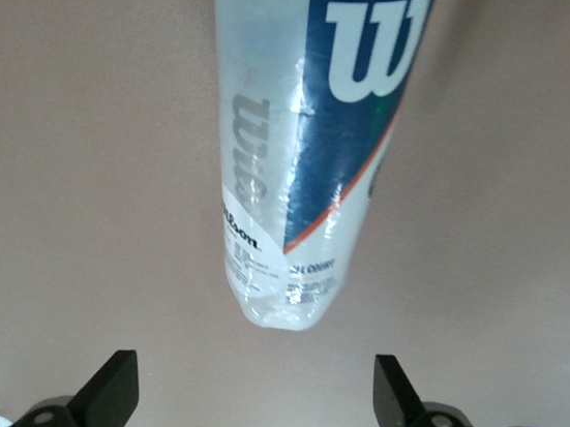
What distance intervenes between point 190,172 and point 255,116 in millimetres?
123

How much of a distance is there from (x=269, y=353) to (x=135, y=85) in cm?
30.8

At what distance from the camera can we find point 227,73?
0.144m

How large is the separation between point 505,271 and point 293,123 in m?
0.231

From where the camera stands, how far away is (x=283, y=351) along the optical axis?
41.5 cm

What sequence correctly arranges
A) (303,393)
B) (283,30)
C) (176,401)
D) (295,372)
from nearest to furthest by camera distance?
1. (283,30)
2. (295,372)
3. (303,393)
4. (176,401)

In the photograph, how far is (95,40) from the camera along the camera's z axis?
199 mm

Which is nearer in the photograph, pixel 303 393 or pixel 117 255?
pixel 117 255

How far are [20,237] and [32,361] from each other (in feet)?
0.921

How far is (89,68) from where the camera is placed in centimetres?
21.0

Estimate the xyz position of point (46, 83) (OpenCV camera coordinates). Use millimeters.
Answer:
(-131, -71, 219)

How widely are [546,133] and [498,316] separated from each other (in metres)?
0.181

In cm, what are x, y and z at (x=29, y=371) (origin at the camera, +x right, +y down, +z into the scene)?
(-35.4, 21.9, 54.0)

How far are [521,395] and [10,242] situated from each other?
1.734ft

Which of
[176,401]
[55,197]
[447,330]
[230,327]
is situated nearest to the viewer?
[55,197]

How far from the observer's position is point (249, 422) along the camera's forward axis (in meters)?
0.594

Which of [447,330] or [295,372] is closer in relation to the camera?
[447,330]

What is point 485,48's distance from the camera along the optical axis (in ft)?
0.599

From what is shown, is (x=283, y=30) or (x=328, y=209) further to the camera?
(x=328, y=209)

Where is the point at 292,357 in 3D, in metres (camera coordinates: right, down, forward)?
(0.008, 0.153, 0.423)

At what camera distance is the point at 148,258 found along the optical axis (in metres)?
0.324

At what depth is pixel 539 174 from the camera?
227 millimetres

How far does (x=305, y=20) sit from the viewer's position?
0.113m
